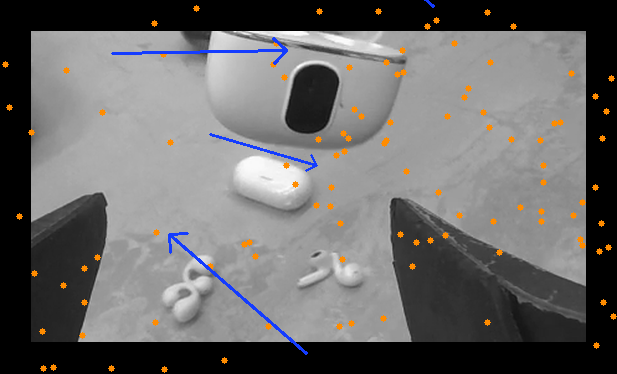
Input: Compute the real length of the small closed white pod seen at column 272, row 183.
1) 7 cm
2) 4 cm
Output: 1
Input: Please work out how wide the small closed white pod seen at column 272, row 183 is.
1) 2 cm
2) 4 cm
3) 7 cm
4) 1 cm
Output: 2
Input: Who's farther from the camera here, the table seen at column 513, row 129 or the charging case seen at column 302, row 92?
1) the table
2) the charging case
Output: 1
